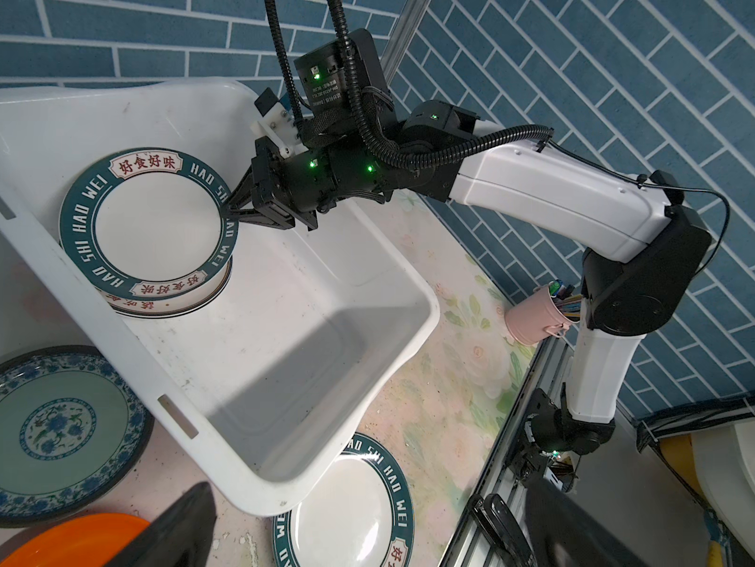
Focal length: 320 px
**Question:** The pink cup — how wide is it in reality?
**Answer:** 0.108 meters

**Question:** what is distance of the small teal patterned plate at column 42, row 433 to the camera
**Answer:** 0.300 meters

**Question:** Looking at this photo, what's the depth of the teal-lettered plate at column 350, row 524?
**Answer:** 0.385 meters

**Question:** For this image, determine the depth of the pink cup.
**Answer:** 0.676 meters

